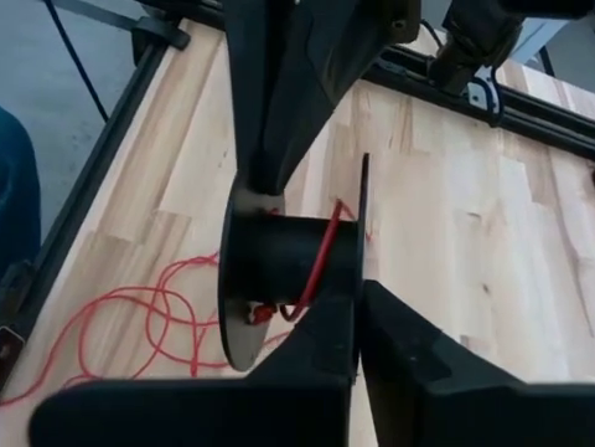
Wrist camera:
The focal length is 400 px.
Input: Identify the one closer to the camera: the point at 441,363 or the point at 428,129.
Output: point at 441,363
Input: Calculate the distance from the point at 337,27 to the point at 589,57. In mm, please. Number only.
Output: 3264
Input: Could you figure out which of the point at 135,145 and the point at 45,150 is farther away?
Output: point at 45,150
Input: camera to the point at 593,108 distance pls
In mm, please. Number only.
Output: 680
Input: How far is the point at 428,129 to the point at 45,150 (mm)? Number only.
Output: 1108
